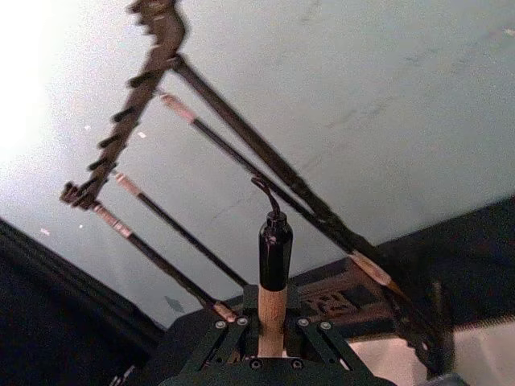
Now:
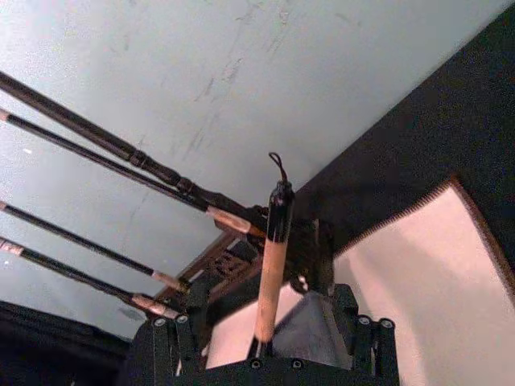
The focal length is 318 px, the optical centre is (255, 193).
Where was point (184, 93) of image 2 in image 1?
[318, 117]
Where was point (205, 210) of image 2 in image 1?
[349, 252]
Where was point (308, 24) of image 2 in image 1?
[484, 78]
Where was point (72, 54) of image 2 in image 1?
[222, 58]
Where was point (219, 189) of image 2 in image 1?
hidden
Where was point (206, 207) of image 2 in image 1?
[351, 249]
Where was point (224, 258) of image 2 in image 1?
[332, 297]
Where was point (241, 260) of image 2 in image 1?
[350, 304]
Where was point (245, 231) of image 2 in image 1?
[383, 283]
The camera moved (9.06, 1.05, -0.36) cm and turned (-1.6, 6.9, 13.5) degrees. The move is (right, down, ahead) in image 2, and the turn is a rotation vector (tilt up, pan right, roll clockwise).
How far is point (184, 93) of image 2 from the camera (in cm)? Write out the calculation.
In image 1: (318, 117)
Lens distortion: small
With the camera's turn undone = (318, 117) rotated by (1.6, -6.9, -13.5) degrees = (259, 101)
Shift in x = 259 - 184 = 75 px
Pixels from centre = 259 - 255 = 4 px
Depth = (focal length × move right - pixels from centre × move ahead) / shift = (318 × 9.06 - 4 × (-0.36)) / 75 = (2881.08 - (-1.44)) / 75 = 2882.52 / 75 = 38.4 cm
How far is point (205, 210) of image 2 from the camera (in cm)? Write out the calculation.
In image 1: (349, 252)
Lens distortion: small
With the camera's turn undone = (349, 252) rotated by (1.6, -6.9, -13.5) degrees = (318, 223)
Shift in x = 318 - 205 = 113 px
Pixels from centre = 318 - 255 = 63 px
Depth = (focal length × move right - pixels from centre × move ahead) / shift = (318 × 9.06 - 63 × (-0.36)) / 113 = (2881.08 - (-22.68)) / 113 = 2903.76 / 113 = 25.7 cm
